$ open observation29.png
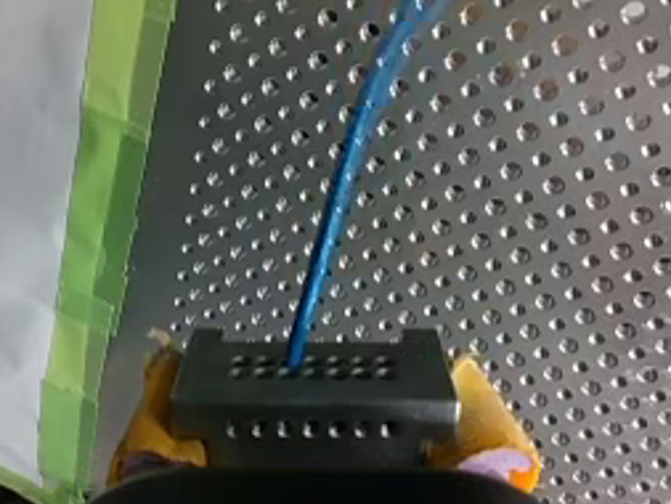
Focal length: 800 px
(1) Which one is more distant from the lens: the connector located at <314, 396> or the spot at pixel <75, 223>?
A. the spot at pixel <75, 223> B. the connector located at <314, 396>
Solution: A. the spot at pixel <75, 223>
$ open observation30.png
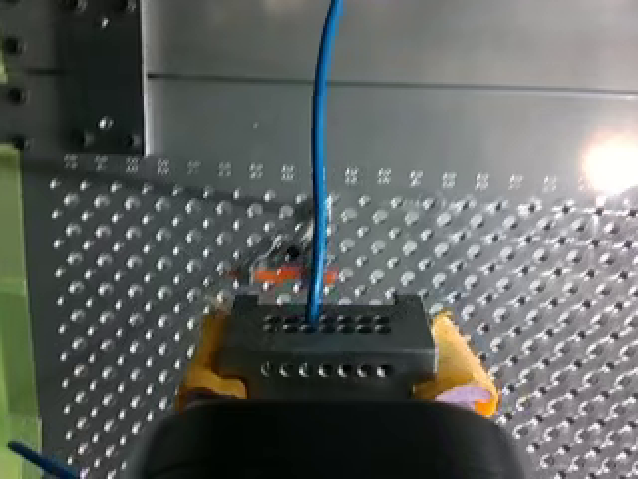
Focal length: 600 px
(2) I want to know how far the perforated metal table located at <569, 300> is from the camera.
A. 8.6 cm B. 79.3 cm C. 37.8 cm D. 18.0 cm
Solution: C. 37.8 cm
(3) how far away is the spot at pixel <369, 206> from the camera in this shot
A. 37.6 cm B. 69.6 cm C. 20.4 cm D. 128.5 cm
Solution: A. 37.6 cm
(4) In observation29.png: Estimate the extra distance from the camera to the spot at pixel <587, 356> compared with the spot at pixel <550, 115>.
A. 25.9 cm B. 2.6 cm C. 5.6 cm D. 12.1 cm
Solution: C. 5.6 cm
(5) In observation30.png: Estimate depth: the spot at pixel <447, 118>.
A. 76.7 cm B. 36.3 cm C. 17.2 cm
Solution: B. 36.3 cm
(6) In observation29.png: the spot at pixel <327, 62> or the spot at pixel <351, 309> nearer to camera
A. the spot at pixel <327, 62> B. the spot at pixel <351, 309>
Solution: A. the spot at pixel <327, 62>
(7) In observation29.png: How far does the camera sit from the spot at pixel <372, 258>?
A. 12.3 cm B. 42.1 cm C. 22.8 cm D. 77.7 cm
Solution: B. 42.1 cm
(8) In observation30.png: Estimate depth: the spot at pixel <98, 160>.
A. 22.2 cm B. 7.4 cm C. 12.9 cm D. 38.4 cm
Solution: D. 38.4 cm
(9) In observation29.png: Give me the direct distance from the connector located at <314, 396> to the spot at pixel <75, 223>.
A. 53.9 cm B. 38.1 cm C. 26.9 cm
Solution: B. 38.1 cm
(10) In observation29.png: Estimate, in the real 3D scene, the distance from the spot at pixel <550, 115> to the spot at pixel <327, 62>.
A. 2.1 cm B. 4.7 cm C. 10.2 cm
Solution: C. 10.2 cm
